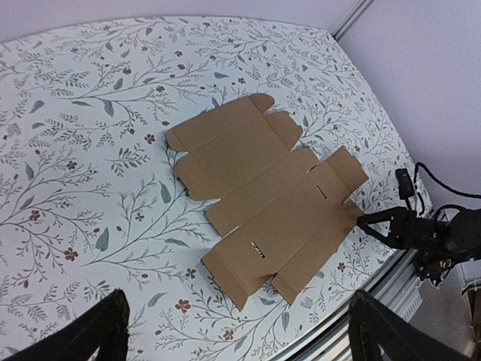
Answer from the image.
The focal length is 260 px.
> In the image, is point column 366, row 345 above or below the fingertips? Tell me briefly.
Point column 366, row 345 appears below the fingertips in the image.
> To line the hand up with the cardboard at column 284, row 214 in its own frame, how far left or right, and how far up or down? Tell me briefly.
Shift 3.0in right and 5.7in down.
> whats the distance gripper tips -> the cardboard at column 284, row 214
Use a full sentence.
From the end effector fingertips to the cardboard at column 284, row 214 it is 13.1in.
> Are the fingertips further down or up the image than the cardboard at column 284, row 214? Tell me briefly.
The fingertips are further down in the image.
